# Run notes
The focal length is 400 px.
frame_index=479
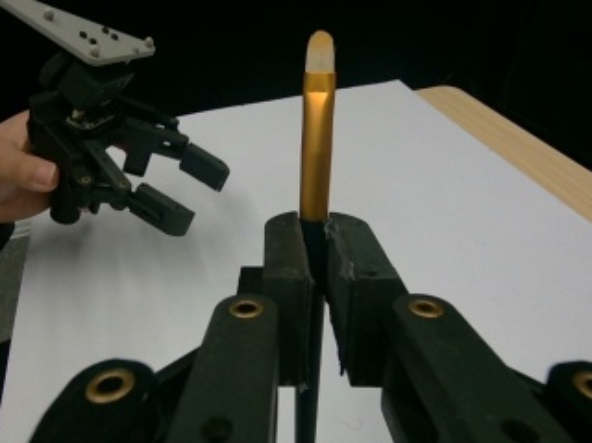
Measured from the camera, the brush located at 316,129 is eight centimetres away.
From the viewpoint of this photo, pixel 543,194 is forty-one centimetres away.
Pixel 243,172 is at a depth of forty-four centimetres.
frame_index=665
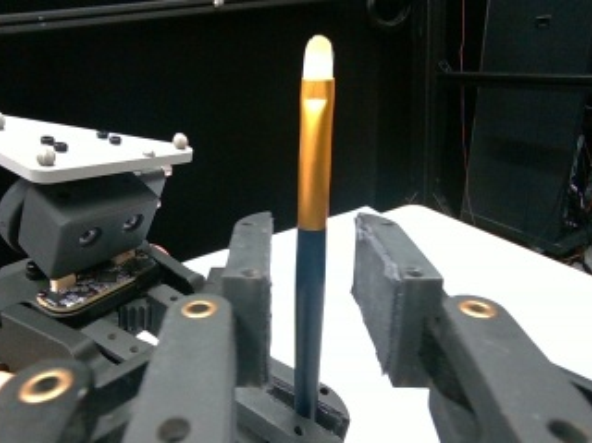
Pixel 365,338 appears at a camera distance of thirty-nine centimetres.
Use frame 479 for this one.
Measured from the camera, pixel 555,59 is one hundred thirty-five centimetres away.
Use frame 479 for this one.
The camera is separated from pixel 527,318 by thirty centimetres.
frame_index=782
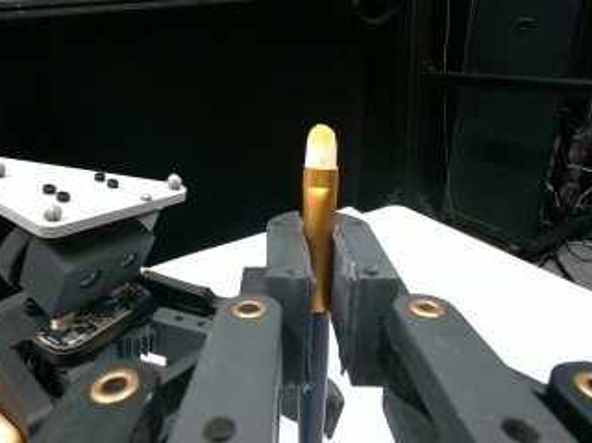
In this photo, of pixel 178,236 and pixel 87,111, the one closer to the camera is pixel 87,111.
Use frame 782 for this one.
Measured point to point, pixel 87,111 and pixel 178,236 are forty-six centimetres apart.
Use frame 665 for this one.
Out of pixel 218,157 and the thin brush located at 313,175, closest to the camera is the thin brush located at 313,175.
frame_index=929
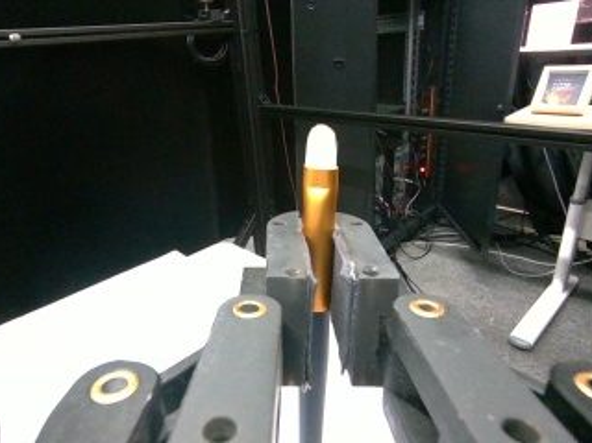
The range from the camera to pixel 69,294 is one hundred twenty-seven centimetres.
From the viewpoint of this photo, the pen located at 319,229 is ten centimetres away.
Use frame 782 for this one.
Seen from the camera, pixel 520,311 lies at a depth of forty-two centimetres.
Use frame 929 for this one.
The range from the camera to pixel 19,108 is one hundred five centimetres.
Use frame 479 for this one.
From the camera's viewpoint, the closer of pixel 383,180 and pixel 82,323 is pixel 82,323.
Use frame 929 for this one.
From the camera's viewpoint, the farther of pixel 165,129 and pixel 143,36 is pixel 165,129.
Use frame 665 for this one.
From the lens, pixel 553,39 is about one hundred twenty-eight centimetres away.
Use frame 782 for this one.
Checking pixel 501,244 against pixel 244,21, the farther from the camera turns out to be pixel 501,244.
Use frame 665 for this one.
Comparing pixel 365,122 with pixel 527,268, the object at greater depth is pixel 365,122.
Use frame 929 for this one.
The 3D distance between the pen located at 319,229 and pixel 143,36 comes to one hundred twenty-nine centimetres.
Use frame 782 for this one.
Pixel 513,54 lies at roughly one hundred thirty-five centimetres from the camera.
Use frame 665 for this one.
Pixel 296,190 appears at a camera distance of one hundred forty-six centimetres.
